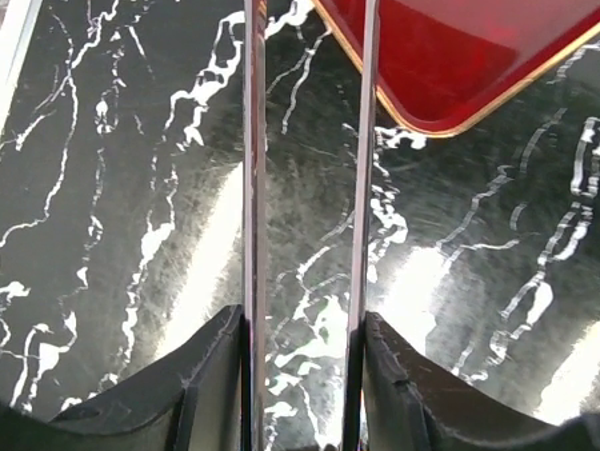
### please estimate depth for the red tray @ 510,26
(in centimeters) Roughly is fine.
29

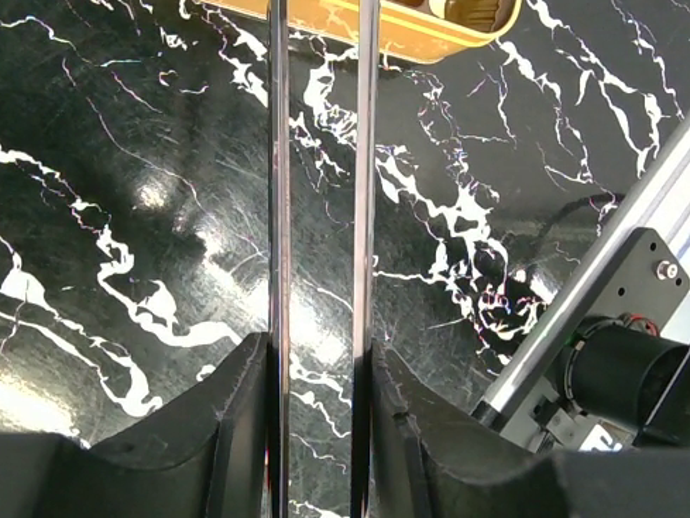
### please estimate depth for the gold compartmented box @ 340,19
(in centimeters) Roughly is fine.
26

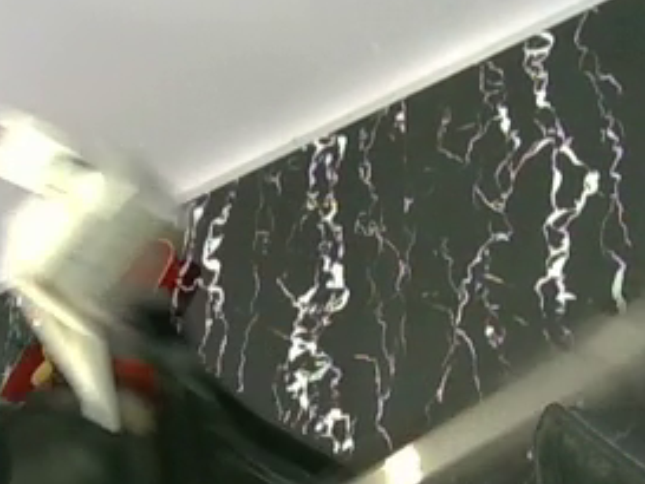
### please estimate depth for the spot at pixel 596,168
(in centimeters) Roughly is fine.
68

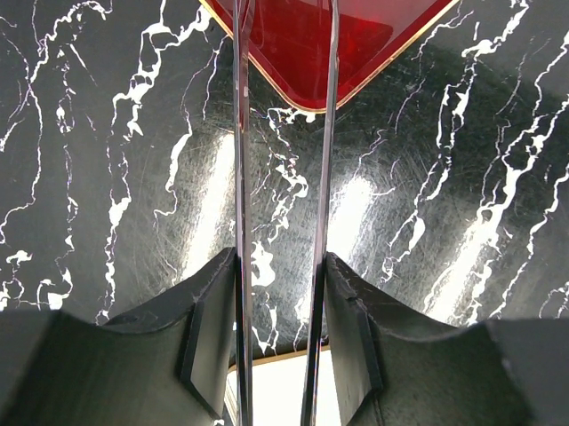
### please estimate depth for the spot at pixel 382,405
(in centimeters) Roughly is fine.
7

